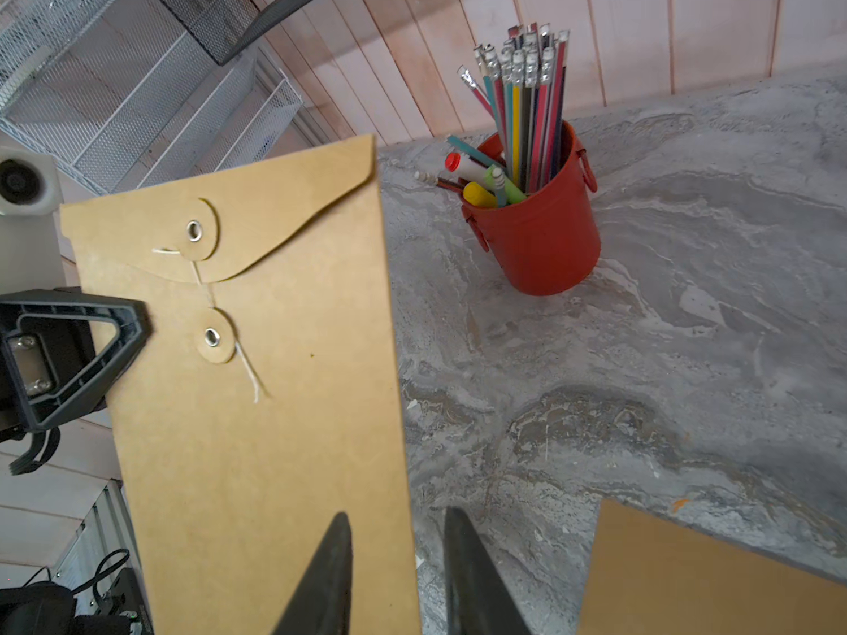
**Are my finger tips less than 20in off from the red bucket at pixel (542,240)? (yes/no)**
Yes.

